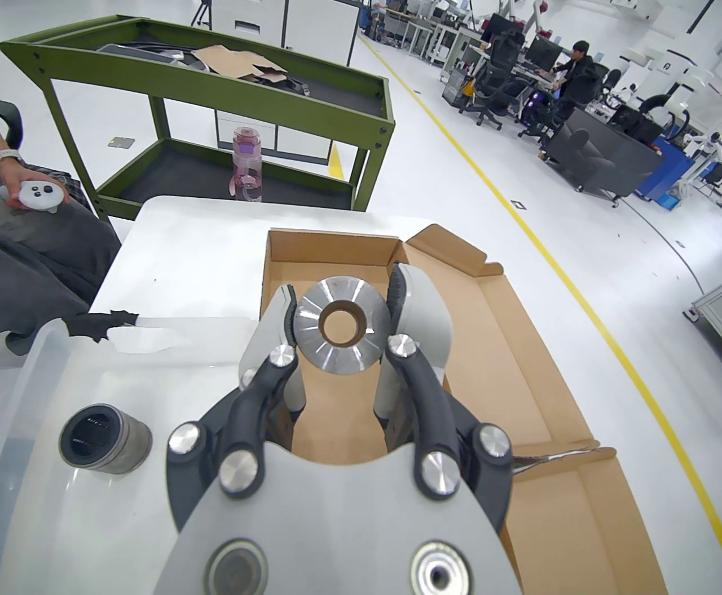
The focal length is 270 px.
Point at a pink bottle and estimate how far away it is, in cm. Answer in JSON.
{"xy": [246, 164], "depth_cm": 70.1}
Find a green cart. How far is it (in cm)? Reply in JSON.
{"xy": [225, 96], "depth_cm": 45.5}
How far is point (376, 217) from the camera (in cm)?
58.0
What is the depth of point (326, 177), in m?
0.906
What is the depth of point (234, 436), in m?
0.064
